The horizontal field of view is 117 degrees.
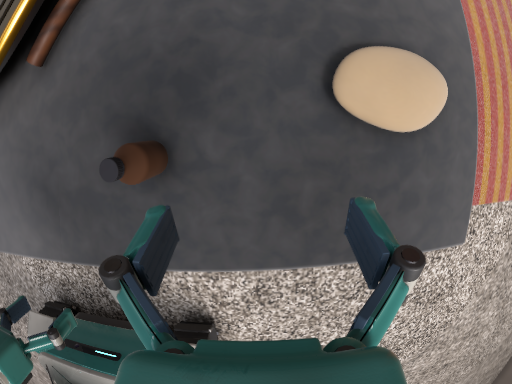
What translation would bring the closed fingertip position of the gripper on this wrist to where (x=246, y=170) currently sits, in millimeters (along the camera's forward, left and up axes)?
(241, 17, 47)

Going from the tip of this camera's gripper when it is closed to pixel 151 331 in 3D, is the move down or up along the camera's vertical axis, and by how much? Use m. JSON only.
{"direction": "down", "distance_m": 0.031}

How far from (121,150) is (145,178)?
0.164 ft

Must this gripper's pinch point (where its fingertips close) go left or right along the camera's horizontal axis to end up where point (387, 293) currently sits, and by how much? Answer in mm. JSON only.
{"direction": "right", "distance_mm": 43}

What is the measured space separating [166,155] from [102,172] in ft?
0.412

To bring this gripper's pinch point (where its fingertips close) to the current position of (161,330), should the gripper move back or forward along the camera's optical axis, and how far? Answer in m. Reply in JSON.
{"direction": "back", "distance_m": 0.065}

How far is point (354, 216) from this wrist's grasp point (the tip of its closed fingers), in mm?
50

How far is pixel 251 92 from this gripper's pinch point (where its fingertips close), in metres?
0.268

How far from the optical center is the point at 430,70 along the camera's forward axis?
296 millimetres

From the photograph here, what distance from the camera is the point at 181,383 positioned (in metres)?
0.041

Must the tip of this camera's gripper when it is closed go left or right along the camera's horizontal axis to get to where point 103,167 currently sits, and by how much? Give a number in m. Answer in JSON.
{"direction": "left", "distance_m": 0.175}

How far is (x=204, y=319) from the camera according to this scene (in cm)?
50.6

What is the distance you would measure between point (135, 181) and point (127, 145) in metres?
0.047

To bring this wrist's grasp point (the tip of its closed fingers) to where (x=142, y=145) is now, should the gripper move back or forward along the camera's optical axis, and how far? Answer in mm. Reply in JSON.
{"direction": "forward", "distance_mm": 167}

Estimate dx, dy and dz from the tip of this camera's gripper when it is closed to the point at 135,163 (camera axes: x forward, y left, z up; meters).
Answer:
(0.145, 0.149, 0.050)

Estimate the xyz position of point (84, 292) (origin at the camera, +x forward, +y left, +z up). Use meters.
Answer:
(0.504, 0.441, -0.259)

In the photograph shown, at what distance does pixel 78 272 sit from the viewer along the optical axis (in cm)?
49.0

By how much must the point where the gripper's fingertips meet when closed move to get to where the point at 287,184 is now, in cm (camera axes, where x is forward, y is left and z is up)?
(24.5, -4.6, 2.6)

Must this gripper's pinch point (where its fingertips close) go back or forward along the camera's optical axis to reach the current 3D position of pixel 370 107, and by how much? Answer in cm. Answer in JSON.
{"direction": "forward", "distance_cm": 17.4}

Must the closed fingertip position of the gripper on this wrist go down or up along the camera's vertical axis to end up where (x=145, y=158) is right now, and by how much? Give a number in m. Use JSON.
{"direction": "up", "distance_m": 0.057}
